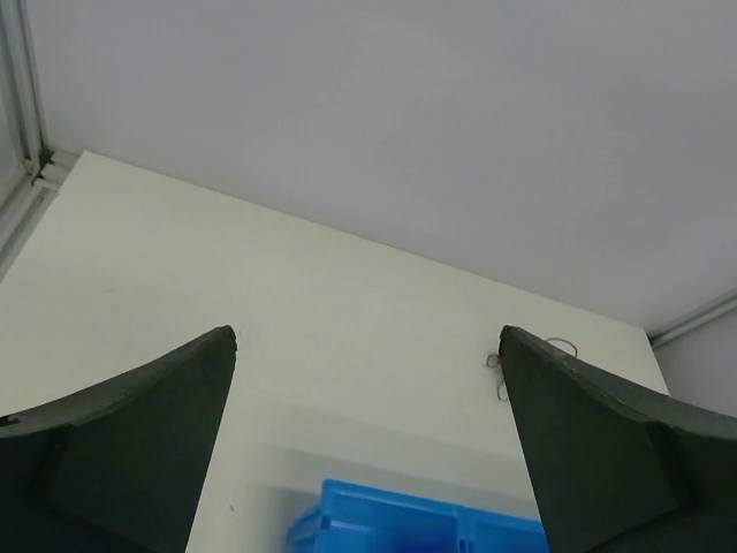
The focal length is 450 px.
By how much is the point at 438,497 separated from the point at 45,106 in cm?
70.5

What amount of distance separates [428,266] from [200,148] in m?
0.408

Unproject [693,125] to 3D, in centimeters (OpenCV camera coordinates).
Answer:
(42.2, -20.8, 58.5)

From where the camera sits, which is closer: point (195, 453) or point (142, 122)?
point (195, 453)

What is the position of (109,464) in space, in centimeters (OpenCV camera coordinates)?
(-4.6, 3.2, 7.8)

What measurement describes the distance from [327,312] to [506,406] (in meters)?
0.310

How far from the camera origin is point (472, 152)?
24.55 inches

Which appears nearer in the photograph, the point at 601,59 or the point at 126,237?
the point at 601,59

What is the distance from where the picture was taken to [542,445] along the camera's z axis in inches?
4.46

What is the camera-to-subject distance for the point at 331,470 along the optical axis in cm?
52.9

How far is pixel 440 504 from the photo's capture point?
444 mm

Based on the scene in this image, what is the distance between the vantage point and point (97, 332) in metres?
0.502

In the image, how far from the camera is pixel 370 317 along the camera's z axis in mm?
674

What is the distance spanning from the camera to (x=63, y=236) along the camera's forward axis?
544 mm

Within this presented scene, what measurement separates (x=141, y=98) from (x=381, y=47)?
12.09 inches

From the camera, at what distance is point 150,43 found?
1.663 ft

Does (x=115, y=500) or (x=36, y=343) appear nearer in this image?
(x=115, y=500)
